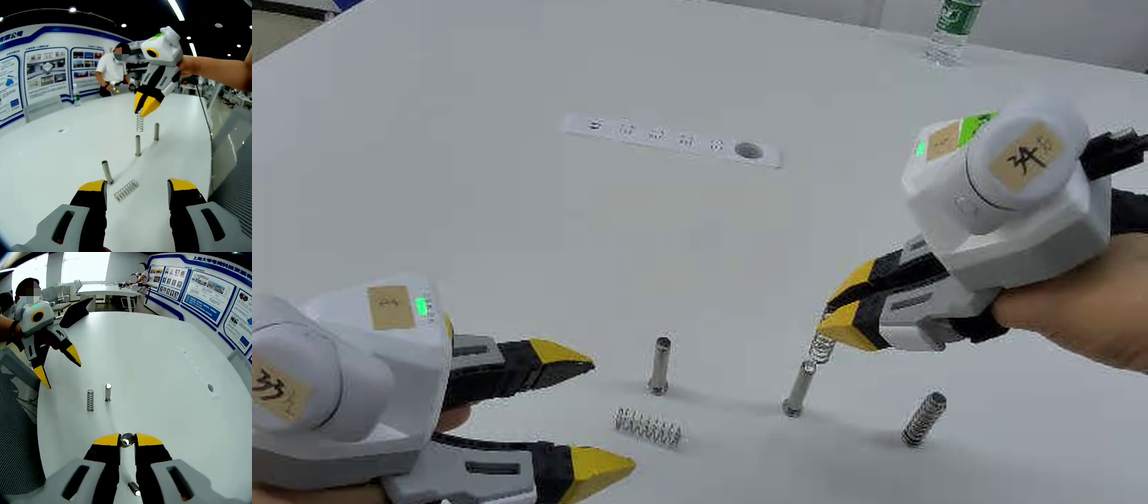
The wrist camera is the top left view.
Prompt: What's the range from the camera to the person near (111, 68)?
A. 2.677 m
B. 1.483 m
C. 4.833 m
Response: B

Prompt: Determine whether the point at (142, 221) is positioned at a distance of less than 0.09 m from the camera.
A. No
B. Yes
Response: A

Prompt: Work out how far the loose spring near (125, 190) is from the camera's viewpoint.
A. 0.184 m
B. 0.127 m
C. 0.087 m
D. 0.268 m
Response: A

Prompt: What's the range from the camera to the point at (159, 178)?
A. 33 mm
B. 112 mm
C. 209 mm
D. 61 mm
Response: C

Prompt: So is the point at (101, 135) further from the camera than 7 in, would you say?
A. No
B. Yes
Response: B

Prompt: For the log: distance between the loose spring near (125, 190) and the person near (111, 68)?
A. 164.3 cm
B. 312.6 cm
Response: A

